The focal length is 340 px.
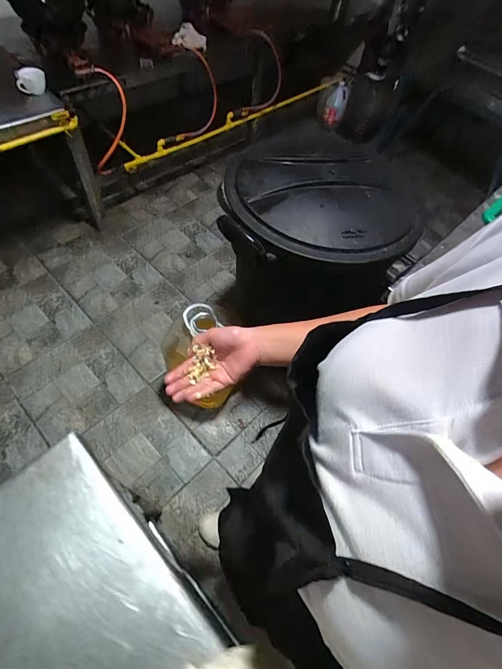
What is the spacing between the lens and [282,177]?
915mm

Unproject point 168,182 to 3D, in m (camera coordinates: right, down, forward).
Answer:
(-0.567, -1.047, 2.316)

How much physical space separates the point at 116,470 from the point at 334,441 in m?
1.220

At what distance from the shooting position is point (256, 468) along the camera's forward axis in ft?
4.281

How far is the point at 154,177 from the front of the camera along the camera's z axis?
91.16 inches

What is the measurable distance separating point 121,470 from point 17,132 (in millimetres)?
1381

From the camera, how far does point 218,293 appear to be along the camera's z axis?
1802mm

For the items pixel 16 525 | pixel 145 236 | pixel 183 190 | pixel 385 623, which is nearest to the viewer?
pixel 385 623

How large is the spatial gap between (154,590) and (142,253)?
177.8cm

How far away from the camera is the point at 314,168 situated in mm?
936

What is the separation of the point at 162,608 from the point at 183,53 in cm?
231.5

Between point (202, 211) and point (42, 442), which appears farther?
point (202, 211)

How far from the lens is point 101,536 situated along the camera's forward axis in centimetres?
38.8

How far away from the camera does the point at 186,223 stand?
2.035m

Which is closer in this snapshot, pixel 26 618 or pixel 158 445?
pixel 26 618

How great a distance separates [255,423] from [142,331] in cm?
68.6

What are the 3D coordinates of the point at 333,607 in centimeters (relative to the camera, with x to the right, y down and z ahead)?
(5.0, 16.5, 20.3)

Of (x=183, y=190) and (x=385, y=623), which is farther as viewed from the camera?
(x=183, y=190)

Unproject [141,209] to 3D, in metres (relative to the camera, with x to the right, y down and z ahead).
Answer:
(-0.676, -0.769, 2.070)

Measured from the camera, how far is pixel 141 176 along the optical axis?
2254mm

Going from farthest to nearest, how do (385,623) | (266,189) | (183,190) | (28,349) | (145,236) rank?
(183,190), (145,236), (28,349), (266,189), (385,623)

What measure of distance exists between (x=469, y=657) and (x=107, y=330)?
64.26 inches

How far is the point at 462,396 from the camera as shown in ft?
0.607
